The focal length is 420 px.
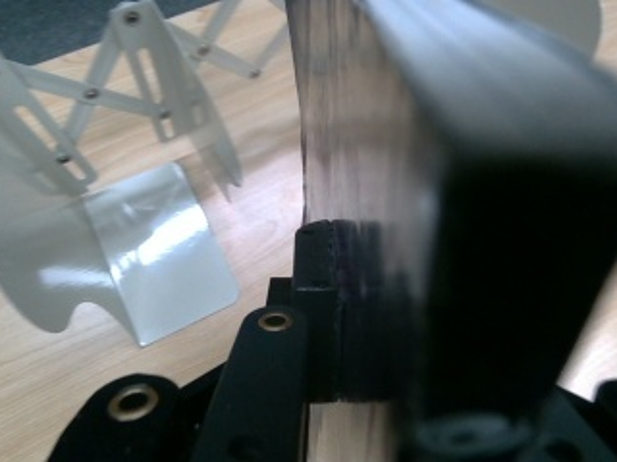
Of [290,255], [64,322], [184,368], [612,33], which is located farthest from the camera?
[612,33]

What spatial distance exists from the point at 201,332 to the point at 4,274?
0.570 feet

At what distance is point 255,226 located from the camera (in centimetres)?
35.3

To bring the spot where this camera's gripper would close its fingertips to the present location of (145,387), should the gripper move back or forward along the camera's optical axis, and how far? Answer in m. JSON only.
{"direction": "back", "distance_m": 0.050}

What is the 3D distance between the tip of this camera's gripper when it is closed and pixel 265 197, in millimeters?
255

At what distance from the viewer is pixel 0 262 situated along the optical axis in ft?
0.540

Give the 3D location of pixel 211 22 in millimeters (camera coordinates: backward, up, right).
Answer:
(-268, 135, -63)

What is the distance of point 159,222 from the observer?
342mm

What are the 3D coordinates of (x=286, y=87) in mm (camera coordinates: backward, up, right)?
(-400, 138, -21)

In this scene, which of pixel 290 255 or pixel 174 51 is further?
pixel 290 255

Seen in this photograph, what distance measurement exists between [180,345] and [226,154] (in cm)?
15.5

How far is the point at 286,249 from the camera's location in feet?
1.145

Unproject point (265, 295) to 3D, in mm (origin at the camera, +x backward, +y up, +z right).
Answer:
(-335, -52, -35)

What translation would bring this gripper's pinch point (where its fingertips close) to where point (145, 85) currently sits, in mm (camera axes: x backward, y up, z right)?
(-163, 104, -117)

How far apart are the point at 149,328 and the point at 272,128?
20.2cm

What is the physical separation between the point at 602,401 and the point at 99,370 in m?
0.323

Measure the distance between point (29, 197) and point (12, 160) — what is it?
0.023m

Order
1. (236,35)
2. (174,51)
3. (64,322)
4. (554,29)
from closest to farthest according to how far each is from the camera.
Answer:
1. (64,322)
2. (174,51)
3. (554,29)
4. (236,35)

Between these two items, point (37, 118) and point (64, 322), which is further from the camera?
point (37, 118)

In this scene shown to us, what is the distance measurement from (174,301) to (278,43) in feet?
0.706

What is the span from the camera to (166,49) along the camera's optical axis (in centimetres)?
24.5

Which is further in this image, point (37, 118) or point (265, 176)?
point (265, 176)

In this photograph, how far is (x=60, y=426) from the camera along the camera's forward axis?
29.1 cm

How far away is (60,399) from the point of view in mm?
296

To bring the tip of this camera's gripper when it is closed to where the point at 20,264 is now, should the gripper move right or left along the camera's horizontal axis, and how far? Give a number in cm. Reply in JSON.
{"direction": "left", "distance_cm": 13.6}

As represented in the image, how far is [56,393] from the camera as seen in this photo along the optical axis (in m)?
0.297

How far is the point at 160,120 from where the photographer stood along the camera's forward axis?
12.39 inches
